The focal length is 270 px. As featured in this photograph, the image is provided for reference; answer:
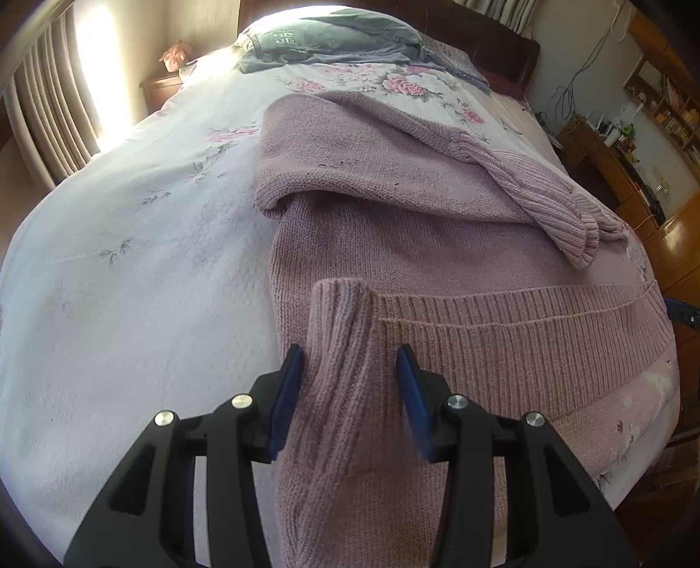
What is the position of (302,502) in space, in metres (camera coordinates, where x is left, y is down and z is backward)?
(0.021, 0.092, -0.086)

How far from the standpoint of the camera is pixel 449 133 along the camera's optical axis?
21.7 centimetres

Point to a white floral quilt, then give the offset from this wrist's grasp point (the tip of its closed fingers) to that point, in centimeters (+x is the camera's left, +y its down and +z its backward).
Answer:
(131, 262), offset (18.8, -5.6, -4.1)

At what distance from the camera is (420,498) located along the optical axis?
0.102m

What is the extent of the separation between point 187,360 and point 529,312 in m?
0.230

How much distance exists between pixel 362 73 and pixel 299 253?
886 mm

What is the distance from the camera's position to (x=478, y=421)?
0.220 ft

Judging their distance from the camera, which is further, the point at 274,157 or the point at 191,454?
the point at 274,157

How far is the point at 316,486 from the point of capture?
9.1 centimetres

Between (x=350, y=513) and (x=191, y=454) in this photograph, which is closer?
(x=191, y=454)

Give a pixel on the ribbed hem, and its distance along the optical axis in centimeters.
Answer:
(341, 332), 11.7 centimeters

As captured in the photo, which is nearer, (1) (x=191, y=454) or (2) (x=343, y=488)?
(1) (x=191, y=454)

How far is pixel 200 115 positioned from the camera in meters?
0.441

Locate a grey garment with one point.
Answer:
(332, 44)

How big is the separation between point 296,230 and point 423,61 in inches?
44.89

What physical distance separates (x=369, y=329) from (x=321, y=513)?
0.089 m

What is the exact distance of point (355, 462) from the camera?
0.098 meters

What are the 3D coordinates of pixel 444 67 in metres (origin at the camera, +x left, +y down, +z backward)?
(-0.386, -0.918, -0.793)

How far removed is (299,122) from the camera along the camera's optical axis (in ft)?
0.631

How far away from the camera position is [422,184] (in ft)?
0.607

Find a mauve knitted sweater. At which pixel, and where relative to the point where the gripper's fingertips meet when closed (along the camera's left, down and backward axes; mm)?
(438, 245), offset (-61, -65, -53)
